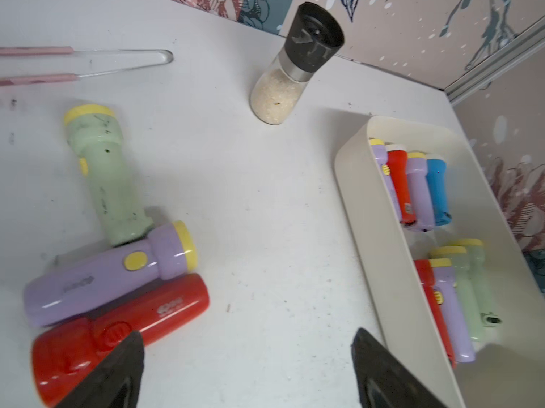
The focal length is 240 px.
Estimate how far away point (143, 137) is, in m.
0.28
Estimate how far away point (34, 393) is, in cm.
17.5
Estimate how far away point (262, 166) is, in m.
0.33
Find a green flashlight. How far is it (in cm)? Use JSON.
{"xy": [104, 176], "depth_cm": 20.9}
